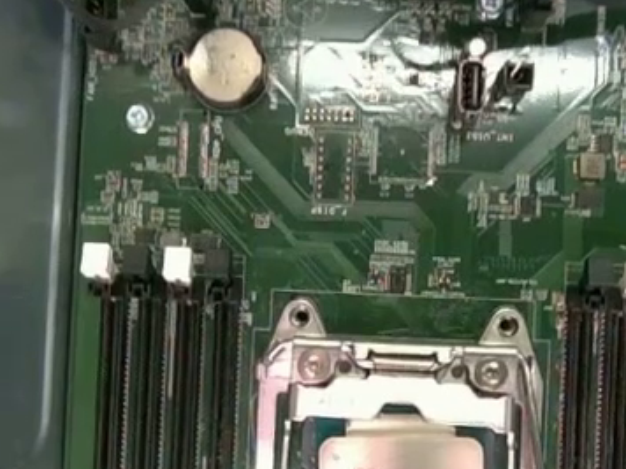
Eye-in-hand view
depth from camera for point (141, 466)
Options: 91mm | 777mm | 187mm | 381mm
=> 187mm
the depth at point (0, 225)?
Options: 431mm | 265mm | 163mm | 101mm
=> 163mm
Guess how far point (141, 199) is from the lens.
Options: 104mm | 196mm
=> 196mm
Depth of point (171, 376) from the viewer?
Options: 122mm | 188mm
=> 188mm
